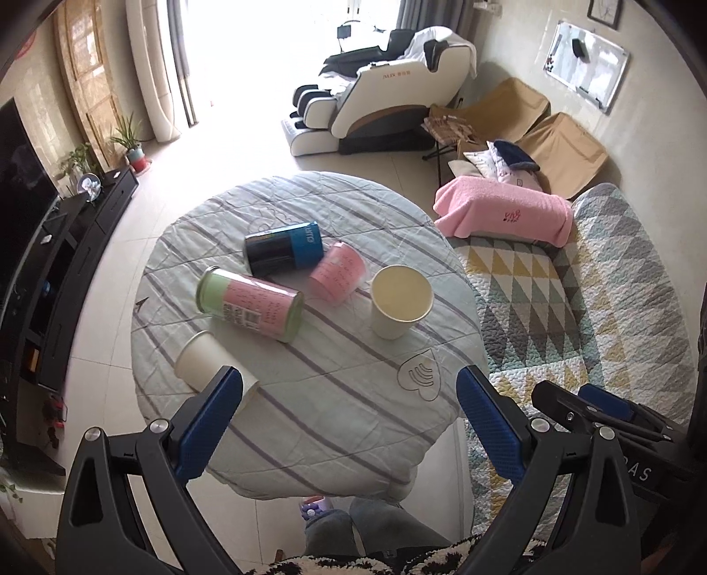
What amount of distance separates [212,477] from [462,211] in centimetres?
133.5

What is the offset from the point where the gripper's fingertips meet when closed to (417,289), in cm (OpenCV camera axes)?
(8.1, -3.6, 17.5)

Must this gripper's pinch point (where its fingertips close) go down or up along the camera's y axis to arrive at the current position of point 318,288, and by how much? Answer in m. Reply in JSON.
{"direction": "up", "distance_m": 0.038}

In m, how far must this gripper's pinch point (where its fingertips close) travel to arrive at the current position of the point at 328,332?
0.23

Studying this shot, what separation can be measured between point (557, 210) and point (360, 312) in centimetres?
101.9

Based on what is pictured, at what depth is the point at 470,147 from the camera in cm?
125.3

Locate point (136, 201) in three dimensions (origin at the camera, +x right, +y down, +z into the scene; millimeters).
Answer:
(-1527, -647, 1455)

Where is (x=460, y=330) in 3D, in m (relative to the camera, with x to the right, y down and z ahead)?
(0.168, 0.058, 0.376)

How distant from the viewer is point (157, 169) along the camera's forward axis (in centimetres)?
165.5

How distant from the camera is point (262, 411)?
0.981 feet

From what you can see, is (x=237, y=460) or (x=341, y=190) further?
(x=341, y=190)

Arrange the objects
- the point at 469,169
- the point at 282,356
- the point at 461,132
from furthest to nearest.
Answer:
1. the point at 461,132
2. the point at 469,169
3. the point at 282,356

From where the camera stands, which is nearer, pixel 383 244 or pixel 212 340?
pixel 212 340

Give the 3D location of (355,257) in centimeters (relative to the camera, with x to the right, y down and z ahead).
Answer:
(1.0, -4.4, 35.8)

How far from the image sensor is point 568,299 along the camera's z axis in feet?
2.85

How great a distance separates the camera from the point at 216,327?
13.69 inches

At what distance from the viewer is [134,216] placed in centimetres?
137.9

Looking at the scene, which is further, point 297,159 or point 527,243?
point 297,159

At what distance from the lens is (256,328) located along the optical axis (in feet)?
1.03

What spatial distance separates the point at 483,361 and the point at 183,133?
2882 mm

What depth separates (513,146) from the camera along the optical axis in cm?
107.9

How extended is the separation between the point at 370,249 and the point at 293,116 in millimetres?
1844

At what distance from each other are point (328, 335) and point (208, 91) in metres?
3.25

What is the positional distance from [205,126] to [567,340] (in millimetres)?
3094

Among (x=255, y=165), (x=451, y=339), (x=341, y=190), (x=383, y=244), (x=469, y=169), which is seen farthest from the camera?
(x=255, y=165)

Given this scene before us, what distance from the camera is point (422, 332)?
14.54 inches

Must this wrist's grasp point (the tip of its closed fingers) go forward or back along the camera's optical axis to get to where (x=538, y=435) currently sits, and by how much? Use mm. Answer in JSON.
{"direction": "back", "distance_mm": 70}
